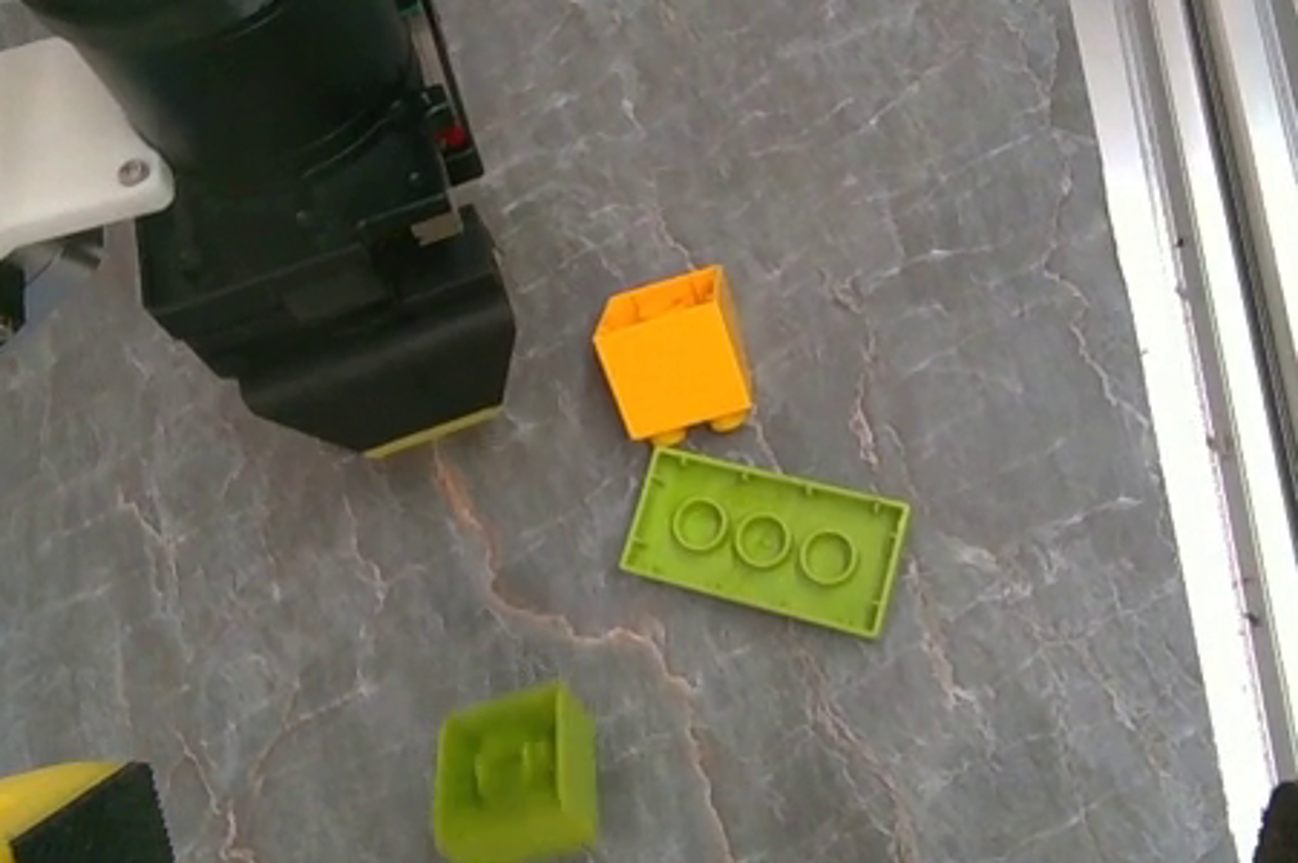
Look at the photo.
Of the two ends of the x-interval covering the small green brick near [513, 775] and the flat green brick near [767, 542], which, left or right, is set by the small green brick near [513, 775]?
Left
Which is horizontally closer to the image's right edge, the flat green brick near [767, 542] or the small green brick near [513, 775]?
The flat green brick
